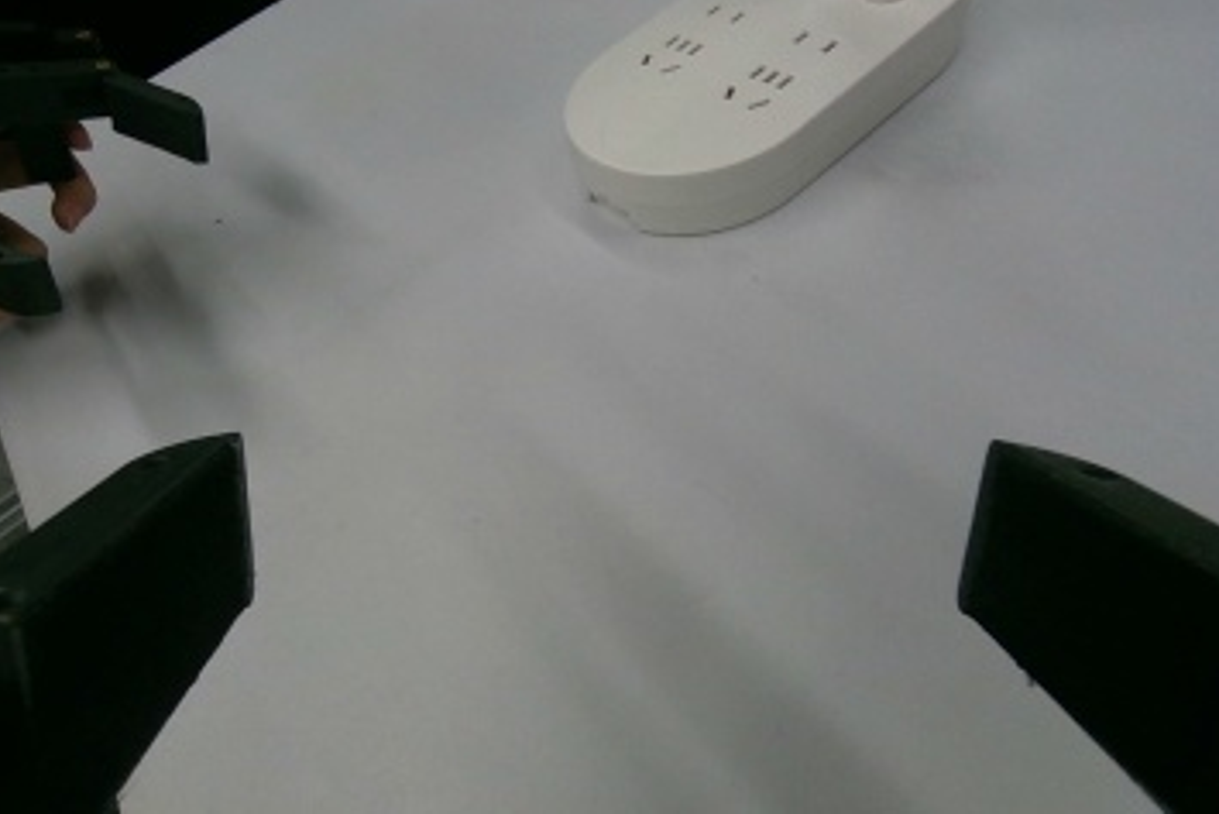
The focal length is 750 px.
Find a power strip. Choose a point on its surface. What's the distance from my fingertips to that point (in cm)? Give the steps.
Where the fingertips would meet: at (586, 445), depth: about 11.2 cm
Power strip: at (719, 108), depth: about 26.8 cm
Ahead = object depth - fingertip depth = 26.8 - 11.2 = 15.6 cm
Right of the fingertips: about 6.0 cm
Down from the fingertips: about -11.2 cm
Distance = sqrt(ahead^2 + right^2 + down^2) = sqrt(15.6^2 + 6.0^2 + (-11.2)^2) = 20.1 cm
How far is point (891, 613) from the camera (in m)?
0.187
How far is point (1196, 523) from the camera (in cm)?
7.0
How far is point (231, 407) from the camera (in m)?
0.294
